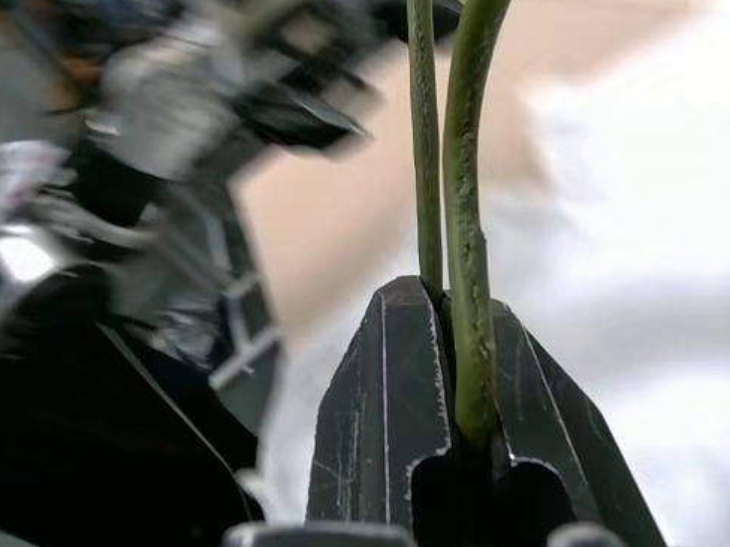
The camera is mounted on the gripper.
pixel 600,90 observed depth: 36 cm
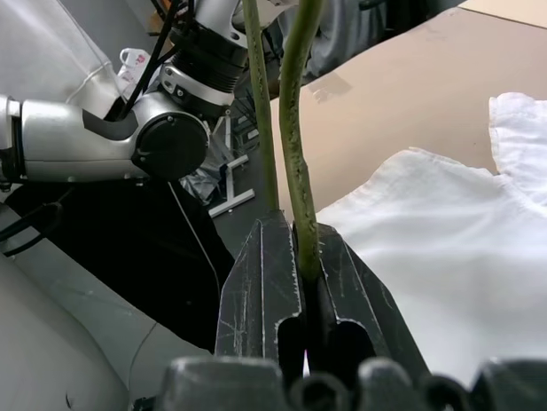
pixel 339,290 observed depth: 6 cm
